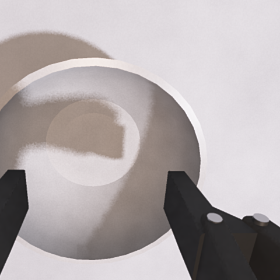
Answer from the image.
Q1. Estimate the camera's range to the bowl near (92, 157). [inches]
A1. About 6.1 in.

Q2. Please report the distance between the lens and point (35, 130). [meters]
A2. The camera is 0.138 m from point (35, 130).

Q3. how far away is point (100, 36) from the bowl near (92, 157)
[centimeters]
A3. 6.9 cm

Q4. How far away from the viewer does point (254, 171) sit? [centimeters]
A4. Approximately 18.5 cm.

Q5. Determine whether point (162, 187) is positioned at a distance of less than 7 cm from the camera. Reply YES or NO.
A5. NO.

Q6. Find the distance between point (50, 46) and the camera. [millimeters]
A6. Roughly 133 mm.

